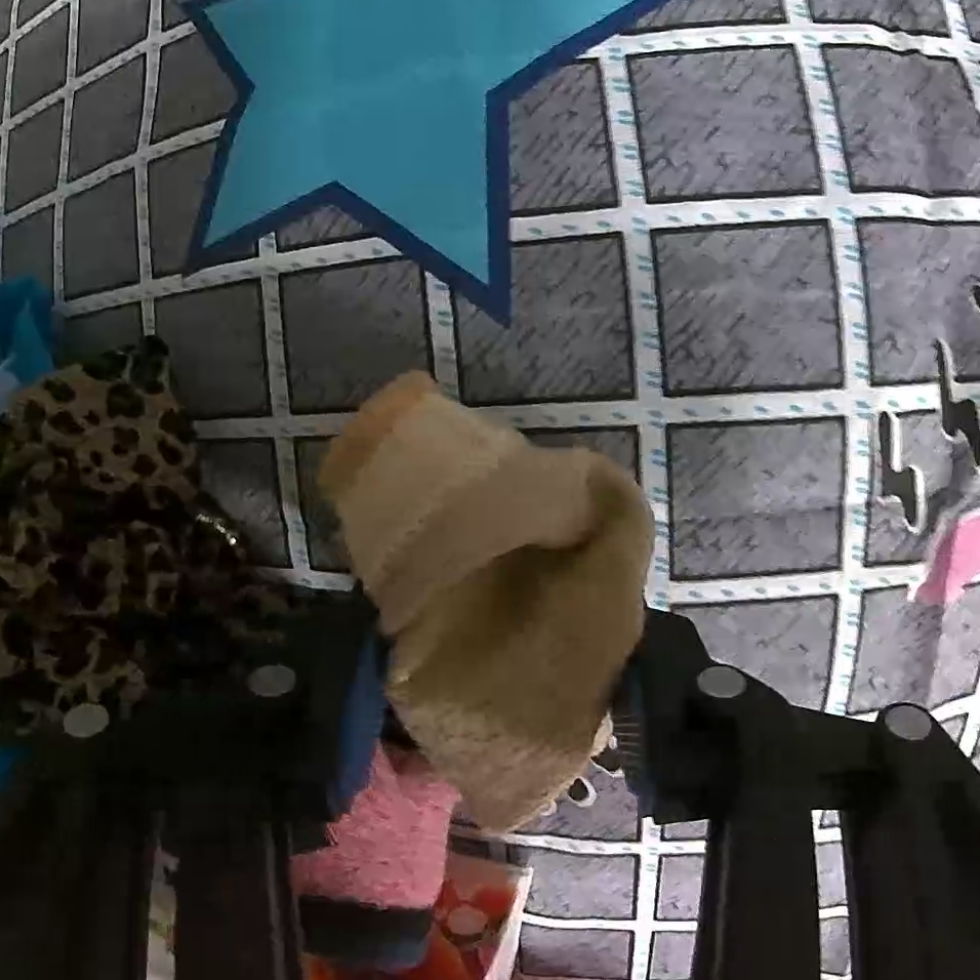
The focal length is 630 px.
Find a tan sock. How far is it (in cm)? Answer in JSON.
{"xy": [499, 557], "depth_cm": 9.2}
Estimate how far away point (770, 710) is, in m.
0.071
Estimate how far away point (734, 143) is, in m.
0.114
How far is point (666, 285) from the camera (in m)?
0.121
